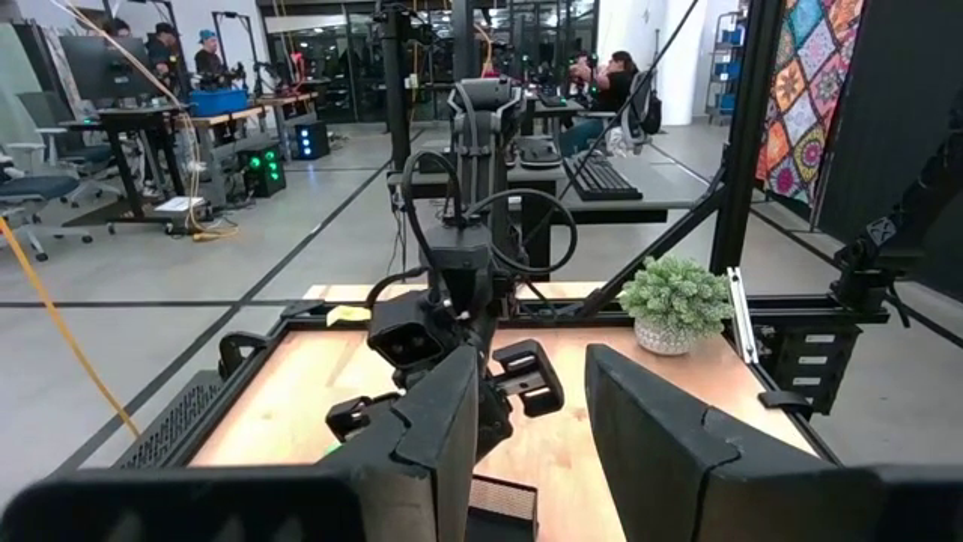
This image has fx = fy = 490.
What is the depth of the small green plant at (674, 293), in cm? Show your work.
Physical size ~ 13.2 cm
Endpoints: (635, 277), (727, 316)
Size in pixels = sqrt((727 - 635)**2 + (316 - 277)**2) = 100 px
Depth = focal length * physical size / size in pixels = 490 * 13.2 / 100 = 64.7 cm
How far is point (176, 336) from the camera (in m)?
2.43
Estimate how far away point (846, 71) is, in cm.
307.8
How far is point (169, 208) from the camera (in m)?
3.73
